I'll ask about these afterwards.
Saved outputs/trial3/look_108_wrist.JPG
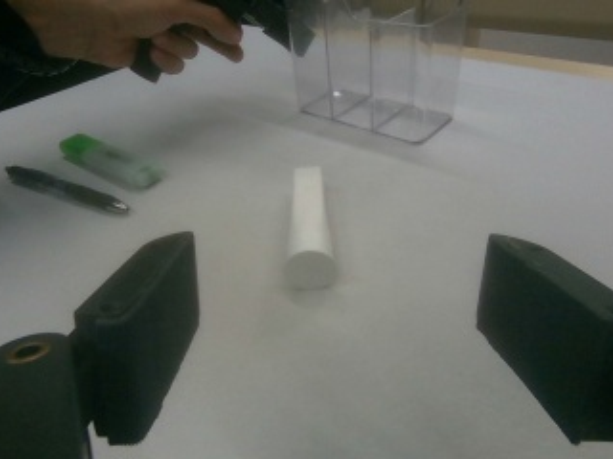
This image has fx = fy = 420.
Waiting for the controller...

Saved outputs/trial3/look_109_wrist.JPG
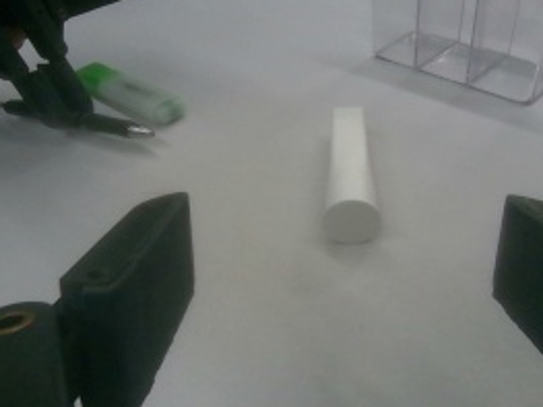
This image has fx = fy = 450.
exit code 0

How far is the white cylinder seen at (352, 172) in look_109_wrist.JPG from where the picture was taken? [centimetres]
21.1
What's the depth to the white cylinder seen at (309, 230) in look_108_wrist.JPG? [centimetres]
21.8
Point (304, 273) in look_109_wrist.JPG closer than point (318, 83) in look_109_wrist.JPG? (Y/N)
Y
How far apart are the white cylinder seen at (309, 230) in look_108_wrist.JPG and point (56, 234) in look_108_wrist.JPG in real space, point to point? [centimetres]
18.0
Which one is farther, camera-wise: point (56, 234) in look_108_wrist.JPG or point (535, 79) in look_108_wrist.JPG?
point (535, 79) in look_108_wrist.JPG
